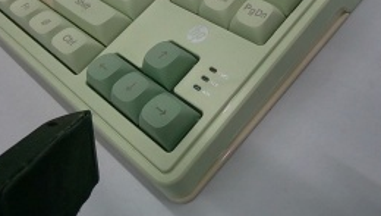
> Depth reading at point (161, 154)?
I'd estimate 12.0 cm.
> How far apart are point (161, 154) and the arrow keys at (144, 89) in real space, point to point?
About 2.7 cm.
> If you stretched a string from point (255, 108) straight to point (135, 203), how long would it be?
Roughly 6.4 cm.
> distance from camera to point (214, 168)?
Close to 13.0 cm.
